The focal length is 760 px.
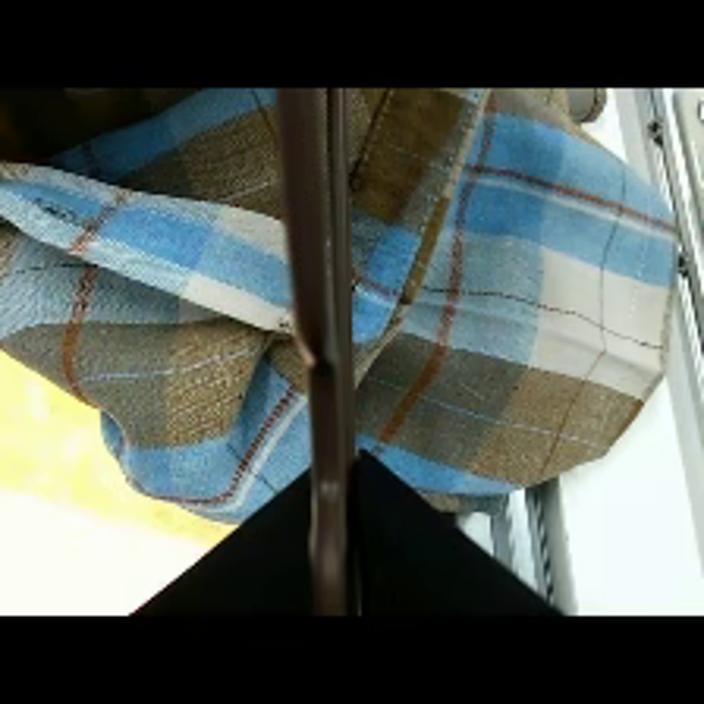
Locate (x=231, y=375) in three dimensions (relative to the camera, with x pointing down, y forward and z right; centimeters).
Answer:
(0.3, 22.8, -3.0)

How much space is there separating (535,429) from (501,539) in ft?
0.154

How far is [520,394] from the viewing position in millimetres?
283

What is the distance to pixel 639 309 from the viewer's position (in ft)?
0.979

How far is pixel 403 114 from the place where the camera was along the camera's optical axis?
0.249 meters

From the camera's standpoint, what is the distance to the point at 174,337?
0.234 meters

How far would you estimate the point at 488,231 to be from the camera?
0.915 feet

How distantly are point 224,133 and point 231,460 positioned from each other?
0.108 meters

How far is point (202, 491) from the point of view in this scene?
0.793ft

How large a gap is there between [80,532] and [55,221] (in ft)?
0.358

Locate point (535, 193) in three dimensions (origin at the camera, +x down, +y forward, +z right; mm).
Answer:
(-64, 283, 77)

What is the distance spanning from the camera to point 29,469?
0.877 feet

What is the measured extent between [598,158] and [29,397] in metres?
0.231

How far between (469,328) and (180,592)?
0.217 metres

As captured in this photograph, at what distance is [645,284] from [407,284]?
0.113 m

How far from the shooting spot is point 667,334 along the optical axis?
0.304m

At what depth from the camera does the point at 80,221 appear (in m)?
0.231

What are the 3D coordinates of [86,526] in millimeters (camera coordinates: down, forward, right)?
(57, 267, -86)
